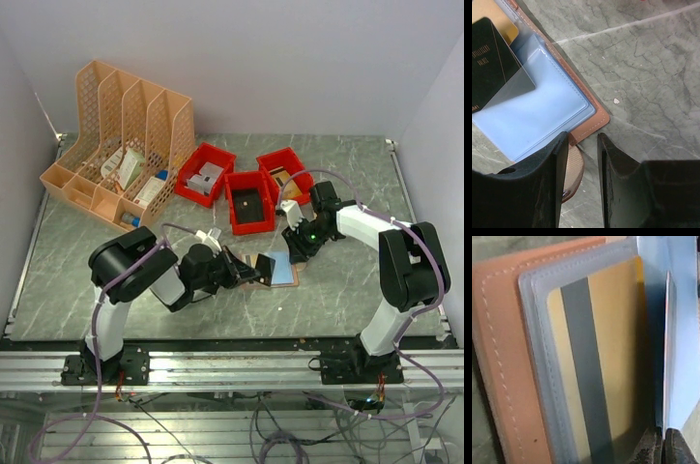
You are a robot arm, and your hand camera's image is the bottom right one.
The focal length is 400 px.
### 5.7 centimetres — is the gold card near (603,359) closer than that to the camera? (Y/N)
N

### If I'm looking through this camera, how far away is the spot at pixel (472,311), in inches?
It's 3.6 inches away.

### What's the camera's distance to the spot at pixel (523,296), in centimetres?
The depth is 10.0 centimetres.

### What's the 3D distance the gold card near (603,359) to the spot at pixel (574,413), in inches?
approx 0.8 inches

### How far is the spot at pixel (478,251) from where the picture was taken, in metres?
It's about 0.100 metres away.

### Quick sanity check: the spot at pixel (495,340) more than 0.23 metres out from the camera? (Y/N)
N

